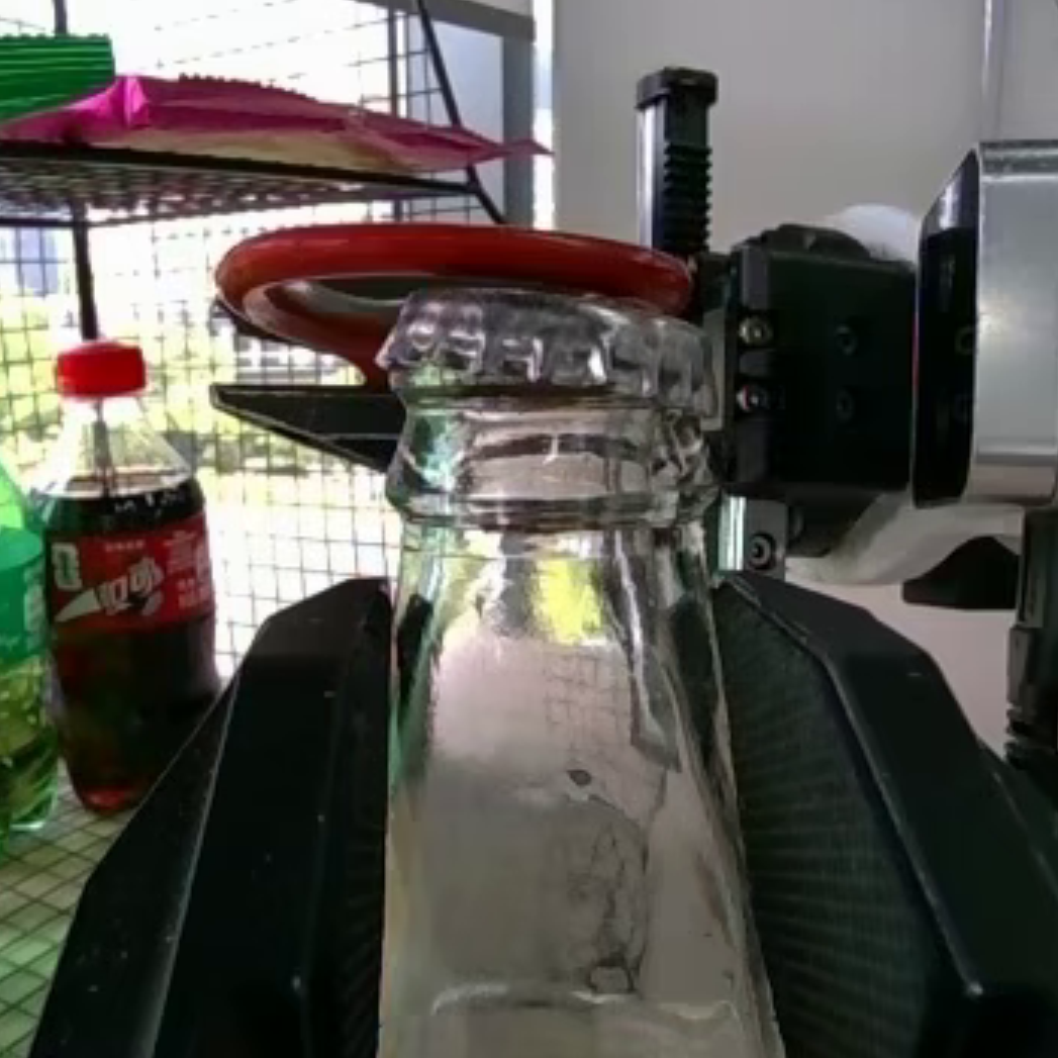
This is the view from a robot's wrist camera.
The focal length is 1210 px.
Is the cola bottle at (119, 501) nearer to the camera than the crimped cap at (495, 341), or the other way round? -> the crimped cap
